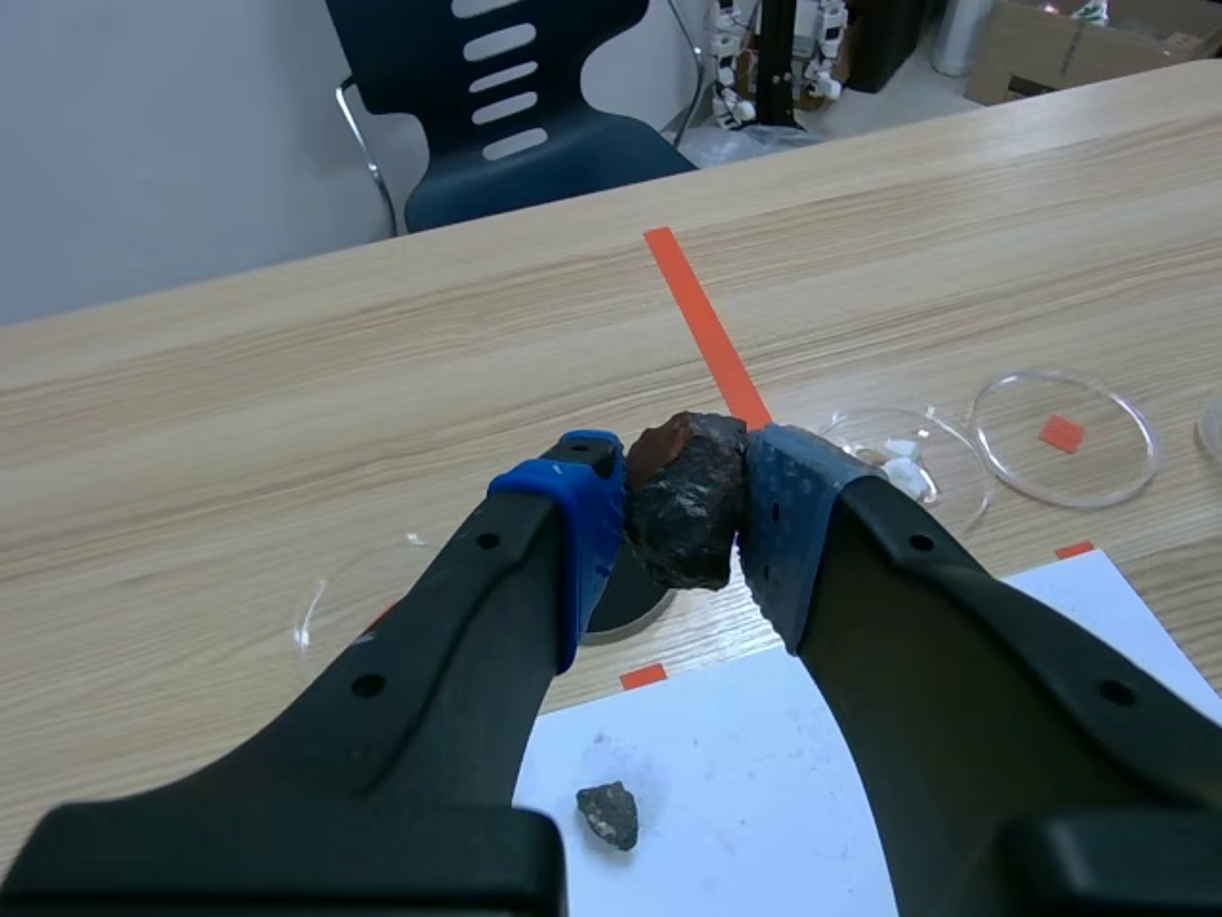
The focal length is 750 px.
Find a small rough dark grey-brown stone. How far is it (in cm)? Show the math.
Pixel: (608, 807)
Edge pixels: (602, 787), (615, 846)
Size in pixels = sqrt((615 - 602)^2 + (846 - 787)^2) = 60 px
Real size: about 2.2 cm
Depth = focal length * real size / size in pixels = 750 * 2.2 / 60 = 27.5 cm
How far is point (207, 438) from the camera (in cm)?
44.9
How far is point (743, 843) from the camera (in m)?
0.291
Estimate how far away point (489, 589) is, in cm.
9.2
